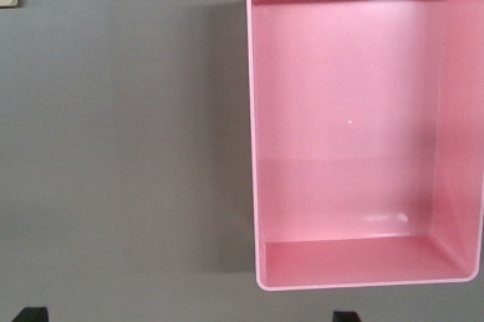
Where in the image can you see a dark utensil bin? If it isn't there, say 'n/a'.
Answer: n/a
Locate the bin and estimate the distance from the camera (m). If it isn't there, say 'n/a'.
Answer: (479, 119), 0.496 m
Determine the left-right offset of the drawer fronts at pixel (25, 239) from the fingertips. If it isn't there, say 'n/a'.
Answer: n/a
